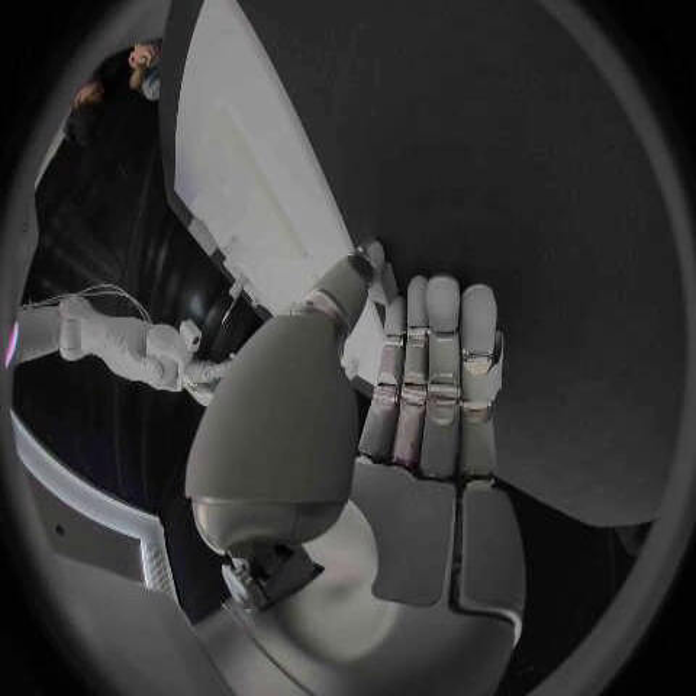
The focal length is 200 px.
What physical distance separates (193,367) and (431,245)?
1.494ft

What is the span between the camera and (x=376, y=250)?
10.6 centimetres

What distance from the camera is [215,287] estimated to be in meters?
1.10

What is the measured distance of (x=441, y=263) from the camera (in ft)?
0.33

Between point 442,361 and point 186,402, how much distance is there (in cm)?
161.1

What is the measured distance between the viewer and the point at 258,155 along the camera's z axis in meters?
0.10

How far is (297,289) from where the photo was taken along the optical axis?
23.0 centimetres

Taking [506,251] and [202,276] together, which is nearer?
[506,251]

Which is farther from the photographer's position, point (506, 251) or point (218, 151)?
point (218, 151)

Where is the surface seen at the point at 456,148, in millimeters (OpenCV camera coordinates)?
(40, -62, 56)

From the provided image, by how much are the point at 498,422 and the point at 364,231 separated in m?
0.21

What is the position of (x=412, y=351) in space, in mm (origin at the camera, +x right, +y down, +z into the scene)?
(32, 1, 103)

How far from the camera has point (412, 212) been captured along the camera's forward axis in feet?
0.29

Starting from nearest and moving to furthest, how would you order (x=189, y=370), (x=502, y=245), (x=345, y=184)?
1. (x=502, y=245)
2. (x=345, y=184)
3. (x=189, y=370)

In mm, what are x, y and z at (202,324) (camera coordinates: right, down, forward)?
(-984, -129, 1082)

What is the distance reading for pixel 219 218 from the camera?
0.662 ft

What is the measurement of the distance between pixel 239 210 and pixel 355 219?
5.52 inches

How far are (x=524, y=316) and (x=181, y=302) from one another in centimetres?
143.0

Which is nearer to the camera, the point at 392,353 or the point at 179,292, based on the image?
the point at 392,353

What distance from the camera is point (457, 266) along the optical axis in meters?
0.10

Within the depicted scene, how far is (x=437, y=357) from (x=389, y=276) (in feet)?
0.17

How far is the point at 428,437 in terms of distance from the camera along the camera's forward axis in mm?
80

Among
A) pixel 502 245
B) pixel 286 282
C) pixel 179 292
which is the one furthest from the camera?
pixel 179 292
